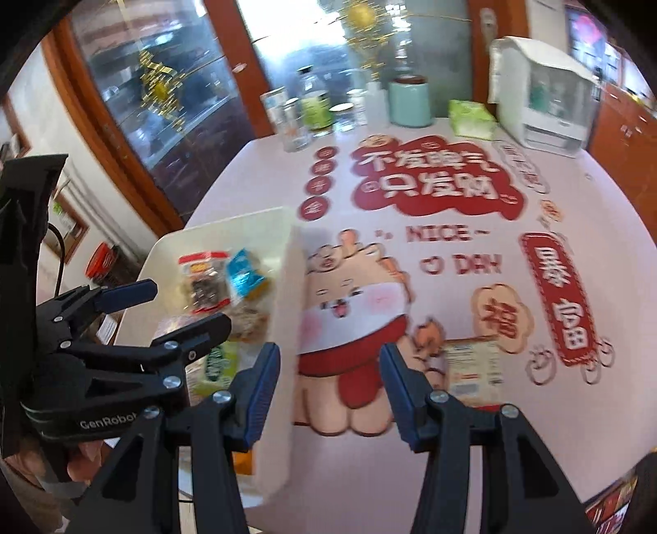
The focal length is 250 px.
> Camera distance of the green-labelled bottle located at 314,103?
501 millimeters
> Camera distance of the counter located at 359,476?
188 millimeters
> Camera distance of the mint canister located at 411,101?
465 millimeters
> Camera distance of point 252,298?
302 millimeters
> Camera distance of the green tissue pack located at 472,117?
420 millimeters
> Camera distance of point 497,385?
186 millimeters
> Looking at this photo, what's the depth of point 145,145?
719 millimeters
